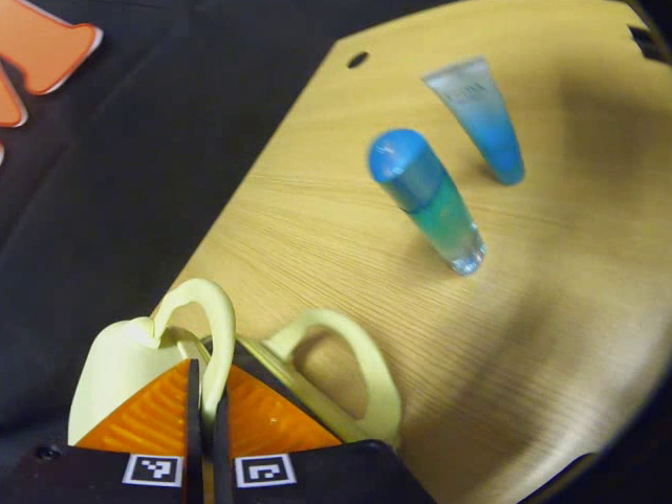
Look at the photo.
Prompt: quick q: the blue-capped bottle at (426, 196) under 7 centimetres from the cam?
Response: No.

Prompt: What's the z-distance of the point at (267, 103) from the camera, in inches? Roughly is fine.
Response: Looks like 25 inches.

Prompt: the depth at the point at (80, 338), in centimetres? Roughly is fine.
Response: It's roughly 52 centimetres from the lens.

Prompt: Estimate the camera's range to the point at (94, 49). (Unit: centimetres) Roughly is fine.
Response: Around 35 centimetres.

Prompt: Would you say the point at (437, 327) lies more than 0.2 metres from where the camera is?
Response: Yes.

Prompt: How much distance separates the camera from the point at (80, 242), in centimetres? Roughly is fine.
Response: Looks like 46 centimetres.

